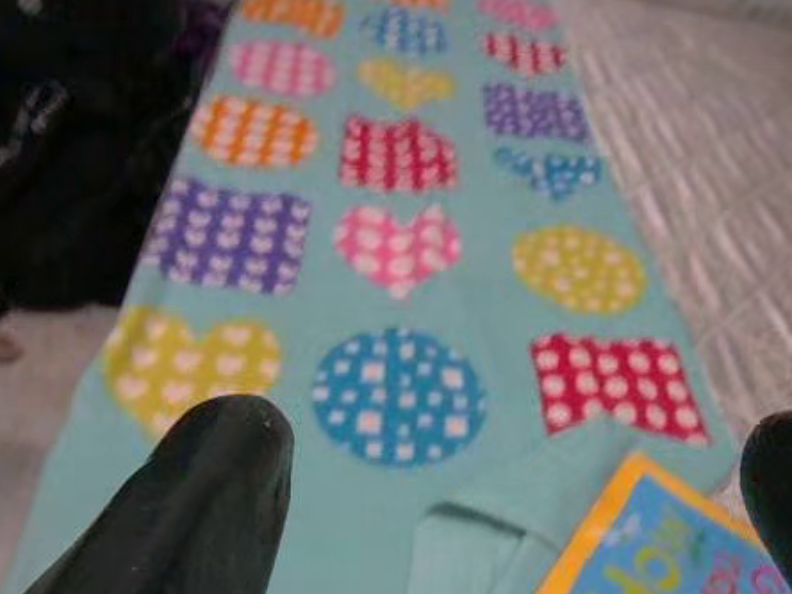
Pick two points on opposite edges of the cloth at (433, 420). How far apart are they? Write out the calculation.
True size: about 36.1 cm
Edges: (130, 294), (598, 488)
Size in the image = sqrt((598 - 130)^2 + (488 - 294)^2) = 507 px
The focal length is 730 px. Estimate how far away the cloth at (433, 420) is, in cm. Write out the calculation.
Distance from the camera = focal length * true size / size in the image = 730 * 36.1 / 507 = 52.0 cm
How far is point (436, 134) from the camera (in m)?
0.794
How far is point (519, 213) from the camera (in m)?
0.718
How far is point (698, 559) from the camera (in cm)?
46.6
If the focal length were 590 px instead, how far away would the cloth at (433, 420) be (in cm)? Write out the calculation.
Distance from the camera = focal length * true size / size in the image = 590 * 36.1 / 507 = 42.0 cm
